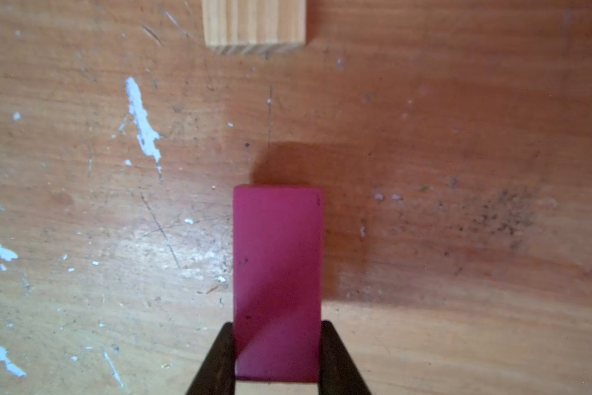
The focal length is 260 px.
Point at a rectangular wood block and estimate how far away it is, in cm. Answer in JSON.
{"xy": [277, 223], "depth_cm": 7.8}
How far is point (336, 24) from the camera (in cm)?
8.4
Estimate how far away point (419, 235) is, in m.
0.10
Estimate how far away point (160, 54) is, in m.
0.09
